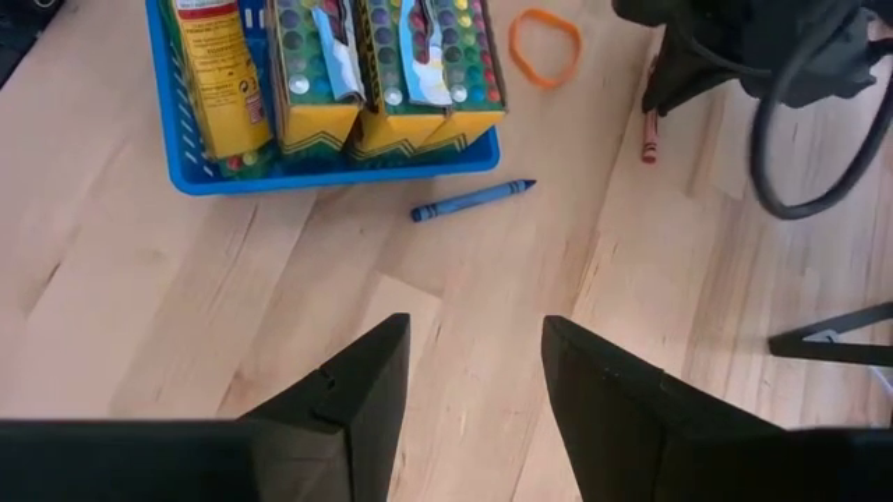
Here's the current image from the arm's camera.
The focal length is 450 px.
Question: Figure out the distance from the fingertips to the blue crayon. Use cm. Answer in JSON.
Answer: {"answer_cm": 19.3}

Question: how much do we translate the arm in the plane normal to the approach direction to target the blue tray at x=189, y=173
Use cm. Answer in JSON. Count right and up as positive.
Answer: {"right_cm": -12.0, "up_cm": 2.0}

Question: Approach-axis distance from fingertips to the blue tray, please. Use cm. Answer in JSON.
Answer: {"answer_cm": 9.8}

